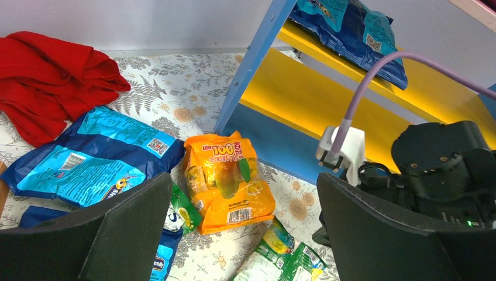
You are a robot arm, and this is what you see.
### Using the wrist camera's axes, express the position of the orange candy bag at (x=233, y=201) relative to the red cloth at (x=61, y=78) as left/right, up/down and forward/back distances. (in centimetres)
right: 28.7 cm, down: 20.0 cm, back: 1.0 cm

### The green candy bag at (x=183, y=218) is the target. Which way does the red cloth at (x=61, y=78) have to move in the image to reach it, right or left?
right

### Looking at the frame, which way is the red cloth at (x=61, y=78) from the green candy bag at (x=183, y=218), up or down?
up

### At a 30 cm opening, is the orange candy bag at (x=233, y=201) narrow enough for the gripper fingers? Answer yes or no.
yes

